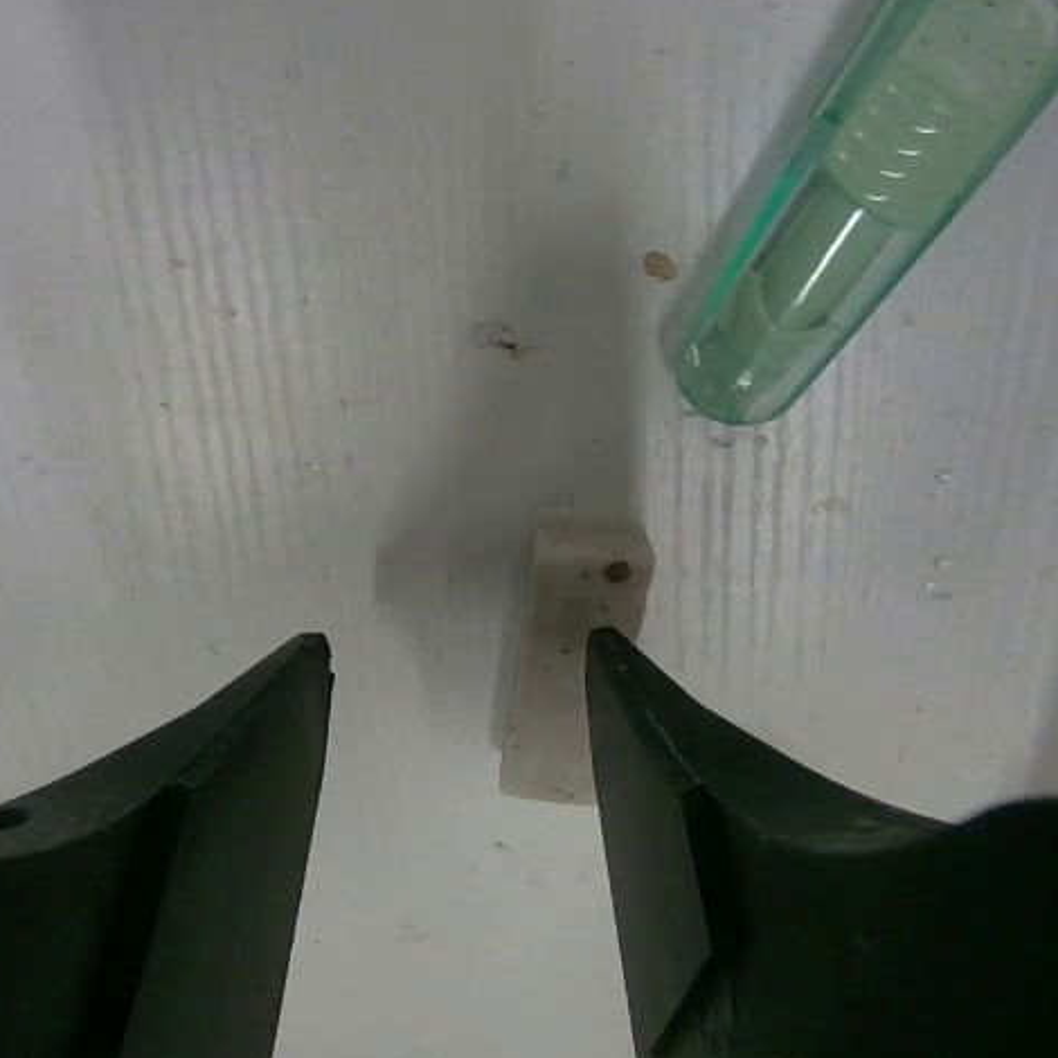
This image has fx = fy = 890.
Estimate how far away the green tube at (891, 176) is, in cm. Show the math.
Real span ≈ 2.4 cm
Edges: (813, 112), (947, 223)
Span in pixels = √((947 - 813)² + (223 - 112)²) = 174 px
Distance from the camera = focal length × real span / span in pixels = 890 × 2.4 / 174 = 12.3 cm
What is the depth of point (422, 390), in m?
0.150
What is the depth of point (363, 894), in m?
0.201
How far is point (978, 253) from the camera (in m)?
0.134
